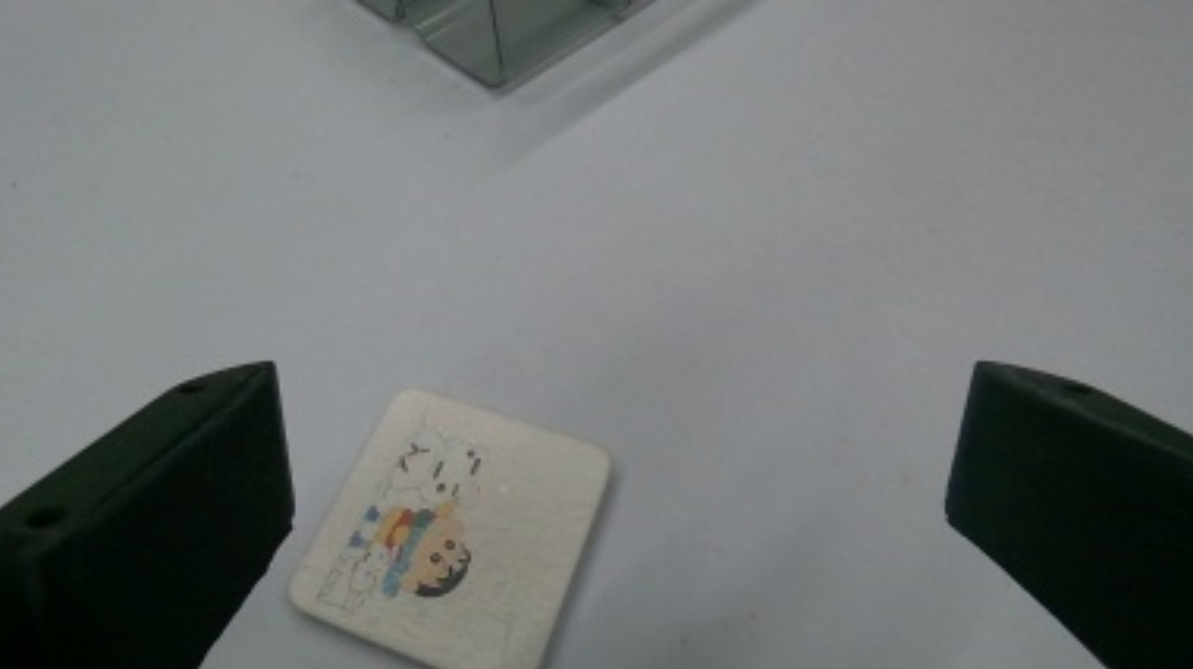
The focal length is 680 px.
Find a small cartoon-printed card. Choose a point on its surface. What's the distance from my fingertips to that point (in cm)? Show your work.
Where the fingertips would meet: pixel (629, 389), depth: about 11.2 cm
Small cartoon-printed card: pixel (441, 557), depth: about 14.9 cm
Forward = object depth - fingertip depth = 14.9 - 11.2 = 3.7 cm
Right of the fingertips: about -3.8 cm
Down from the fingertips: about 3.8 cm
Distance = sqrt(forward^2 + right^2 + down^2) = sqrt(3.7^2 + (-3.8)^2 + 3.8^2) = 6.5 cm
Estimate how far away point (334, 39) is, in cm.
26.0
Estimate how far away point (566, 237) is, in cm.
20.0
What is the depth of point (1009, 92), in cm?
21.9
